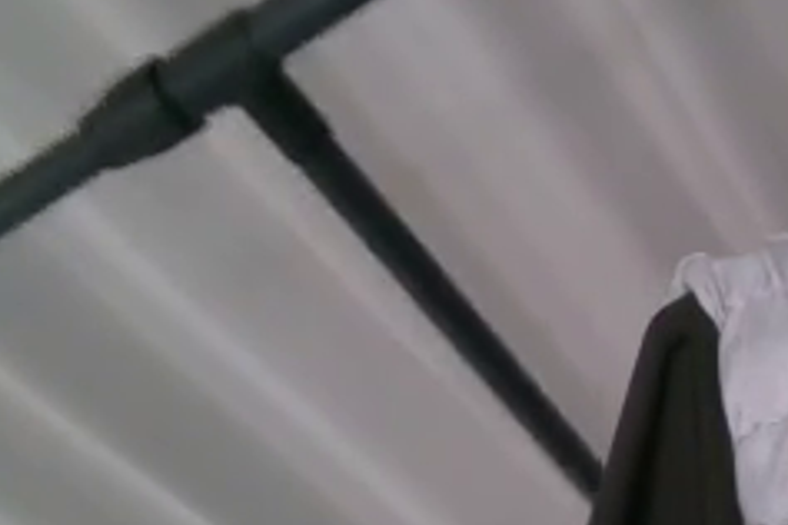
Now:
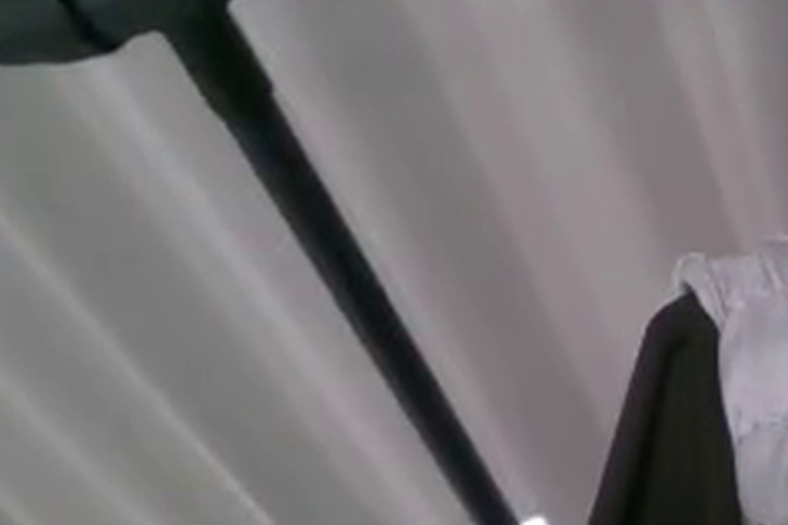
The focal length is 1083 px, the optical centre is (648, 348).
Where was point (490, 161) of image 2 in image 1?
[494, 245]
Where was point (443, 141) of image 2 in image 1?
[448, 238]
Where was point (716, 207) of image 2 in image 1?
[709, 229]
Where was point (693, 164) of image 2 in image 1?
[677, 194]
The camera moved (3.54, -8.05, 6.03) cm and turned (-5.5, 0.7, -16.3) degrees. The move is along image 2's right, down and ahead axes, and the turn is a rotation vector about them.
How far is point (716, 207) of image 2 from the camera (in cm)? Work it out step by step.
In image 1: (709, 229)
Lens distortion: small
With the camera's turn undone = (709, 229) rotated by (5.5, -0.7, 16.3) degrees = (743, 144)
Shift in y = 144 - 207 = -63 px
Pixels from centre = 144 - 348 = -204 px
Depth = (focal length * move down - pixels from centre * move ahead) / shift = (1083 * (-8.05) - (-204) * 6.03) / (-63) = (-8718.15 - (-1230.12)) / (-63) = -7488.03 / (-63) = 118.9 cm
